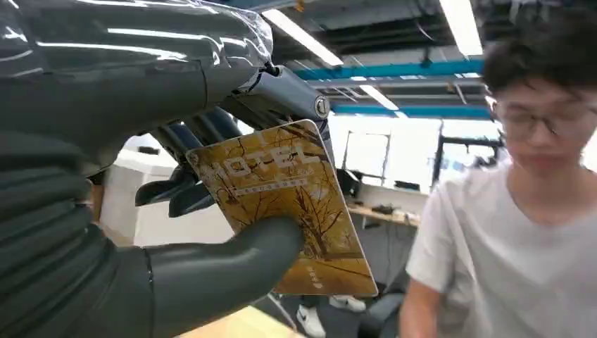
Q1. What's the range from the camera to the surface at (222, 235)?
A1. Around 57.6 centimetres.

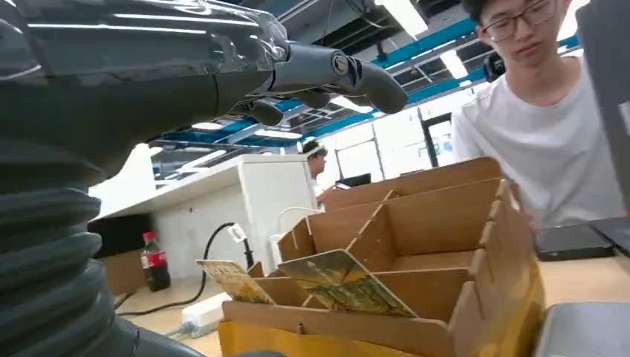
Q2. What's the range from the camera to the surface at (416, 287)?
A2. Around 18.2 centimetres.

